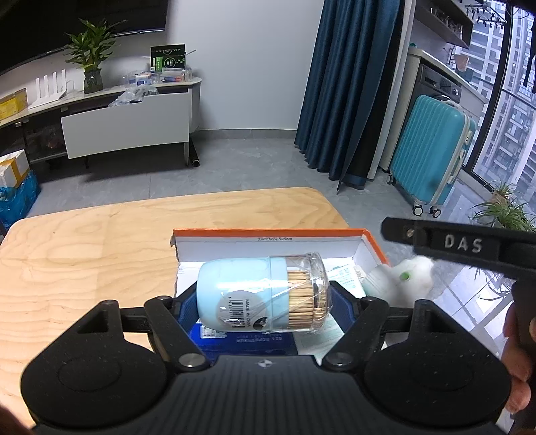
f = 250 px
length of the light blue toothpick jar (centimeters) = 7
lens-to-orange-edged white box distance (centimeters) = 23
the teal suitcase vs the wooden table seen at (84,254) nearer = wooden table
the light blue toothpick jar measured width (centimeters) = 4
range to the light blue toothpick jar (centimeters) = 12
